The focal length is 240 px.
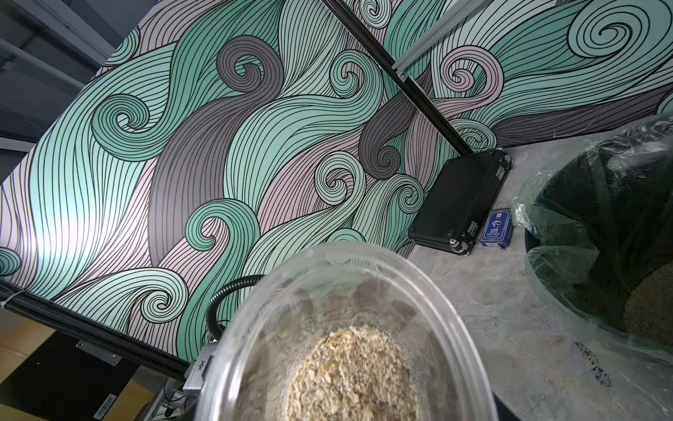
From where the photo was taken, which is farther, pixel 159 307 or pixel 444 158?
pixel 444 158

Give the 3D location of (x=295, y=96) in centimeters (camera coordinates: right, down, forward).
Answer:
(-13.8, -30.6, 69.3)

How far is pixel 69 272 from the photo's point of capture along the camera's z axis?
1.861 ft

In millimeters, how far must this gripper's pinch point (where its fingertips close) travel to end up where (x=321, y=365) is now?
13

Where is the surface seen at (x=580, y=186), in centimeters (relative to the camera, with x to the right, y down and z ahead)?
(26.4, -2.3, 26.1)

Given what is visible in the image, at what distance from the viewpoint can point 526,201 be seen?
26.4 centimetres

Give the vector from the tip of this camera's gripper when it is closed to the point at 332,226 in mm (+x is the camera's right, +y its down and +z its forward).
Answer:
(-33, 5, 663)

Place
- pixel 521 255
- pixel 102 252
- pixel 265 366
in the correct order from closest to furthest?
pixel 265 366, pixel 521 255, pixel 102 252

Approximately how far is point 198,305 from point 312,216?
0.392 metres

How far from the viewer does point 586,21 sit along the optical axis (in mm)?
417

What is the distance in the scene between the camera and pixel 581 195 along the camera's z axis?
263 mm

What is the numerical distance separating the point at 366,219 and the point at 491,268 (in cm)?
37.7

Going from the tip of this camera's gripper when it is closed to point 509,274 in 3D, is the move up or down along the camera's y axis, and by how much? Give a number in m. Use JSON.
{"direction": "down", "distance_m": 0.078}

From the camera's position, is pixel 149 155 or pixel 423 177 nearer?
pixel 149 155

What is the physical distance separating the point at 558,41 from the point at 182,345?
3.646 ft

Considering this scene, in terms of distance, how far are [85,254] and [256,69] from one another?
61.0cm

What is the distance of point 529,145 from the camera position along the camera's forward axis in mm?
650

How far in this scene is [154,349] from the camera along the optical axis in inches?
24.92

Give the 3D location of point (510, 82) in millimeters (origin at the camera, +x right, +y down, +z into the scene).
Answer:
(415, -290, 584)

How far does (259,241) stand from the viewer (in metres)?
0.692

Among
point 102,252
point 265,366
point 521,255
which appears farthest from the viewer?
point 102,252

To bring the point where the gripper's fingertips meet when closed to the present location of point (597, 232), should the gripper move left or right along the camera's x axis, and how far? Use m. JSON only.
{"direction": "right", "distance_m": 0.297}

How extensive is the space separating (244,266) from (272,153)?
316 millimetres

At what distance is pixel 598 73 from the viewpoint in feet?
1.514

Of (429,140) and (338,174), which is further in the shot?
(429,140)

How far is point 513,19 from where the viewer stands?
0.480 m

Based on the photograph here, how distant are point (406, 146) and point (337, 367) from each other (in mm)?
811
